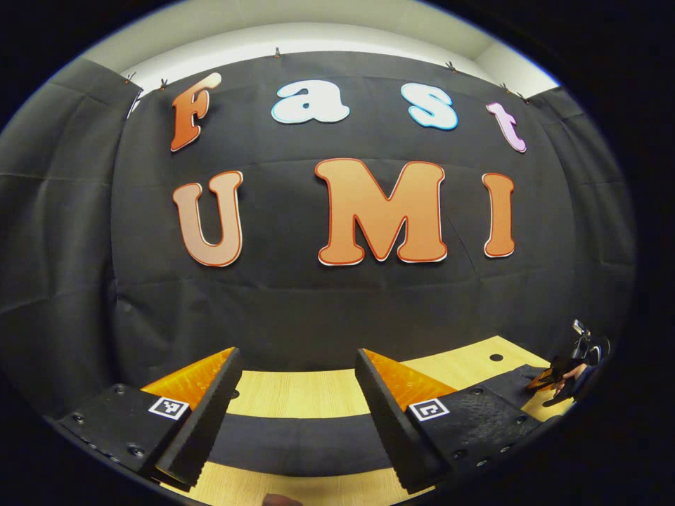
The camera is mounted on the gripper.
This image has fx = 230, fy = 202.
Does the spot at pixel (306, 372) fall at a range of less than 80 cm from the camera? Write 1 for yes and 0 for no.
1
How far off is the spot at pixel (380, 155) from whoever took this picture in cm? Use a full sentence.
Along the camera's viewing axis, the spot at pixel (380, 155) is 56.0 cm out.
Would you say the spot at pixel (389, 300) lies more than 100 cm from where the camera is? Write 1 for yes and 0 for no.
0
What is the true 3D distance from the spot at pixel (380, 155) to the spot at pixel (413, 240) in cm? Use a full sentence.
The direct distance between the spot at pixel (380, 155) and the spot at pixel (413, 240) works out to 27.5 cm.
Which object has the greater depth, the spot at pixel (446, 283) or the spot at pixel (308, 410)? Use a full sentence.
Comparing the spot at pixel (446, 283) with the spot at pixel (308, 410), the object at greater depth is the spot at pixel (446, 283).
